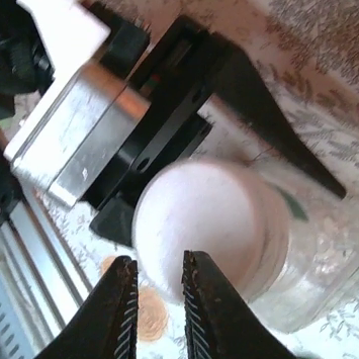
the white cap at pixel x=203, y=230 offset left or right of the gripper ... 10 millimeters right.
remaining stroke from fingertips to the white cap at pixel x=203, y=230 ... 7 millimeters.
